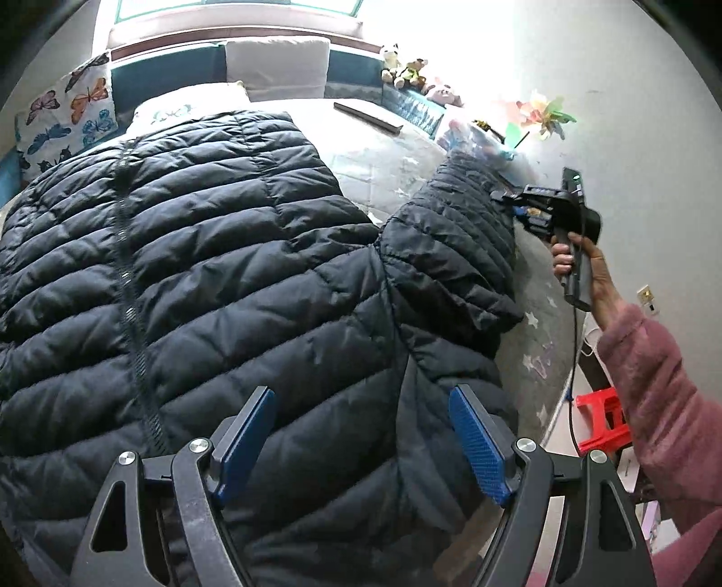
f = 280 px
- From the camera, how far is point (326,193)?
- 282 millimetres
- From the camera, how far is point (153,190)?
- 205 millimetres
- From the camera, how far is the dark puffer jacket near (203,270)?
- 188 millimetres
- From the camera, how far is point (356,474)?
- 149 millimetres
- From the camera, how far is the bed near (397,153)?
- 492 millimetres
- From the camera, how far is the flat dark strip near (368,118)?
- 543 millimetres
